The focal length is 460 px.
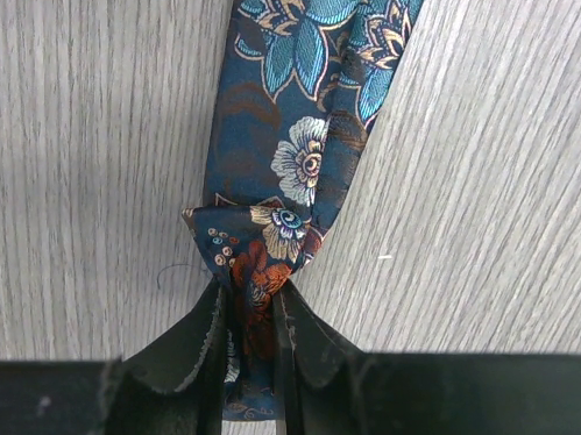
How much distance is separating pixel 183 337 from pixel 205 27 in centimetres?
8.0

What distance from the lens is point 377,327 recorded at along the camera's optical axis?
16.1 cm

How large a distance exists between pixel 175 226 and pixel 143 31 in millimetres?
57

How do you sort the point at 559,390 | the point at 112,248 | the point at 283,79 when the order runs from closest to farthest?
1. the point at 559,390
2. the point at 283,79
3. the point at 112,248

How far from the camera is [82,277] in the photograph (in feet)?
0.49

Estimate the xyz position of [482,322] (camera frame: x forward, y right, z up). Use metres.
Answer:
(0.161, 0.066, -0.037)

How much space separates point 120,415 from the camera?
0.112ft

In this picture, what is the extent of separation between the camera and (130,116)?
128 mm

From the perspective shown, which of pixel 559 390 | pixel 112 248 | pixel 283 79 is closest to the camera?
pixel 559 390

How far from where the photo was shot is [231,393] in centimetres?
12.5

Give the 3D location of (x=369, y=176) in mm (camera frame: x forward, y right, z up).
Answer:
(138, 23, 12)

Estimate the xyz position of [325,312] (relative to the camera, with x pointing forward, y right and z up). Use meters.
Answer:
(0.158, 0.012, -0.033)

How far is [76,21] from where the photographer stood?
11.8 cm

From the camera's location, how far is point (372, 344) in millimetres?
164

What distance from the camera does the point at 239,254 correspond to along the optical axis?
4.95 inches

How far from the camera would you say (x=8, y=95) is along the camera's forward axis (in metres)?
0.12

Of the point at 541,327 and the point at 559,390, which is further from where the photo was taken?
the point at 541,327

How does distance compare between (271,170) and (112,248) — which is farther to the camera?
(112,248)

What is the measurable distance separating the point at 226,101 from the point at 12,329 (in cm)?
11.6

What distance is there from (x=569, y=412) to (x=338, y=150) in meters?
0.10

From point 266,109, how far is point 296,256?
0.04 meters

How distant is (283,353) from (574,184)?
0.11m

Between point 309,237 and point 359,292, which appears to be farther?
point 359,292
